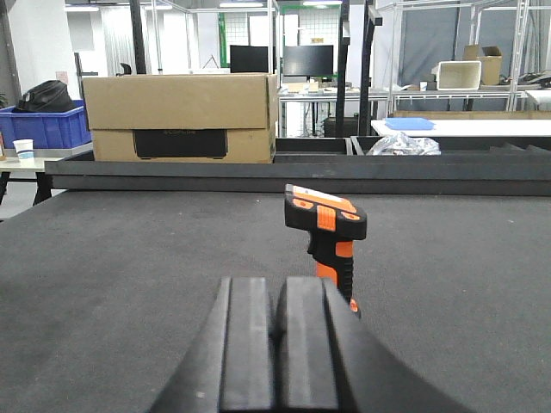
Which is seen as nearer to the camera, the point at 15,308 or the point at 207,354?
the point at 207,354

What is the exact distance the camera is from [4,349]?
0.516m

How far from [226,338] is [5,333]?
0.590 m

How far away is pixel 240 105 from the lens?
3.570 feet

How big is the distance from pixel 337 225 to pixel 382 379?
408 millimetres

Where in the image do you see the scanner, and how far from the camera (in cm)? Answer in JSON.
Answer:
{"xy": [325, 237], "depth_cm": 49.7}

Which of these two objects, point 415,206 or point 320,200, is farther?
point 415,206

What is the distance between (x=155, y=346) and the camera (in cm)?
51.7

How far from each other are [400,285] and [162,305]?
352 mm

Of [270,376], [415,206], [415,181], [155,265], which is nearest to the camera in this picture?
[270,376]

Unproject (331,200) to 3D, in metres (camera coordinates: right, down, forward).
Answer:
(0.063, 0.005, 0.492)

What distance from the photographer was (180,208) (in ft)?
3.300

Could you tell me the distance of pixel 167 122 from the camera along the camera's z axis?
3.653 feet

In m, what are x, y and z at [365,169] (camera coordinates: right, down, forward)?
(0.223, -0.068, 1.068)

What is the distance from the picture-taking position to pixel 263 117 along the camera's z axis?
1.096 metres

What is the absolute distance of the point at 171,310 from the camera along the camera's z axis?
0.593 metres

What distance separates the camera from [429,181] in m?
1.059

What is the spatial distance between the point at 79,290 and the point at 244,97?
624 millimetres
